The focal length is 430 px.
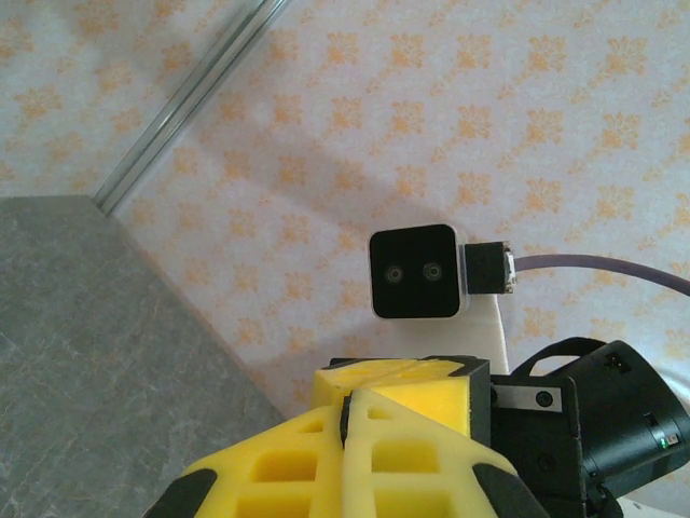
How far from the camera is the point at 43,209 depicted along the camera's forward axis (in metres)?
0.612

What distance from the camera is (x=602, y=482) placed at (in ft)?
0.699

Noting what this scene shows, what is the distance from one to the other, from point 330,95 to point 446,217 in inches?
10.04

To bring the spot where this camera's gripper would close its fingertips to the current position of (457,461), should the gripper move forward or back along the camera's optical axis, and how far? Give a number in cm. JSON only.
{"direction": "back", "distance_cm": 3.0}

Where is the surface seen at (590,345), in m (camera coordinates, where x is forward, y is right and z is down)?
(0.244, 0.145, 0.050)

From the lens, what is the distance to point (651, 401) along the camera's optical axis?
0.198m

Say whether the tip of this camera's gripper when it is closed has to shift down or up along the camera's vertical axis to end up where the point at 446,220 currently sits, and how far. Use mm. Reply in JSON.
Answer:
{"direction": "up", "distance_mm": 93}

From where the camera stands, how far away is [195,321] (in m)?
0.698

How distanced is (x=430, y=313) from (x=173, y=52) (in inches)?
23.01

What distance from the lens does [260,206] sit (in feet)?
2.288

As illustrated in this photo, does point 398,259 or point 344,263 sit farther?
point 344,263

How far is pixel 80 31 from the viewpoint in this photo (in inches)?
18.37

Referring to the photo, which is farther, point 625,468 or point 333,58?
point 333,58

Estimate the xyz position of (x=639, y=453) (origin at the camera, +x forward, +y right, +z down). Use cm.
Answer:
(19.8, 14.2, 9.1)

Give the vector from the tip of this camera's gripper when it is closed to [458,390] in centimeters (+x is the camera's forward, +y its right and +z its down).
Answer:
(1.9, 3.0, 0.0)

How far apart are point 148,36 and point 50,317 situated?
371mm

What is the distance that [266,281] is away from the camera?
0.717m

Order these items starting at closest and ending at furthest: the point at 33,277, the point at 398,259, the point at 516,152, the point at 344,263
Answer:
1. the point at 398,259
2. the point at 33,277
3. the point at 516,152
4. the point at 344,263

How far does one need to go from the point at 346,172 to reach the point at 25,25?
413 mm

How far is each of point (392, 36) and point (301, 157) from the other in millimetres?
220

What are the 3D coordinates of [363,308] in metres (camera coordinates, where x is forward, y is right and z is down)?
(0.686, 0.039, 0.078)

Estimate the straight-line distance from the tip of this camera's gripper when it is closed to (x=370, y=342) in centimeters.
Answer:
61.0

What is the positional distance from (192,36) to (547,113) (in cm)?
50.7

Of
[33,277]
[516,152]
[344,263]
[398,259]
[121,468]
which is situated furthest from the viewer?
[344,263]

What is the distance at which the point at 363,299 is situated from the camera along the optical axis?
684 millimetres

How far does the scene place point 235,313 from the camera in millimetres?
740

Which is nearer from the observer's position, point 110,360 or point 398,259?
point 398,259
